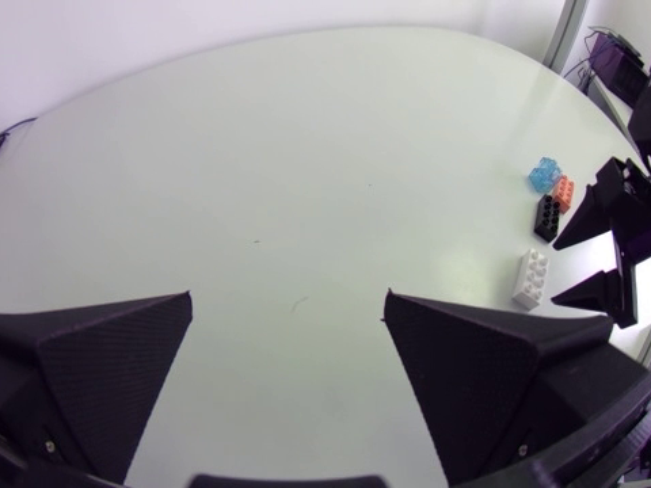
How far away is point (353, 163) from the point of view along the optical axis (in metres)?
0.369

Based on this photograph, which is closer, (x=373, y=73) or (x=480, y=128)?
(x=480, y=128)

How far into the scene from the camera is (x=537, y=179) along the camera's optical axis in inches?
14.58

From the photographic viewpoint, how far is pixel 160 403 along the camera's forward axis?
0.219 m

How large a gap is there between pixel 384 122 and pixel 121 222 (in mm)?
377

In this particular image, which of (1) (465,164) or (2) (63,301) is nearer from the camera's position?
(2) (63,301)

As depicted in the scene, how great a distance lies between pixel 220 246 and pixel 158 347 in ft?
0.761

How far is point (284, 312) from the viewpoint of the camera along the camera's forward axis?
273 mm

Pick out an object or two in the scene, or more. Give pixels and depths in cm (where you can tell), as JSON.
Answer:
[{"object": "black brick", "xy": [545, 218], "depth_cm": 32.6}, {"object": "white brick", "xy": [530, 279], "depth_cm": 28.5}, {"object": "blue brick", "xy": [543, 174], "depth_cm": 35.9}, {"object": "orange brick", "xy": [563, 190]}]

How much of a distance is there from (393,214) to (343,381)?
18.3 centimetres

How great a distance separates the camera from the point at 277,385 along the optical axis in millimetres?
241

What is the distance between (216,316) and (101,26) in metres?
0.587

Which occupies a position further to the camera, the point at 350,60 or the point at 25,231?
the point at 350,60

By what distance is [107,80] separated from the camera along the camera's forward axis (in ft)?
1.519

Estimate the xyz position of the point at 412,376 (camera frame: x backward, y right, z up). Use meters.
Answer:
(-0.091, 0.029, -0.043)

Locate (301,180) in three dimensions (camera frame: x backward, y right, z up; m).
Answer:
(-0.350, -0.027, 0.073)

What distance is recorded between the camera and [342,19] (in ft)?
1.924

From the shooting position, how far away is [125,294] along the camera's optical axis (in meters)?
0.264
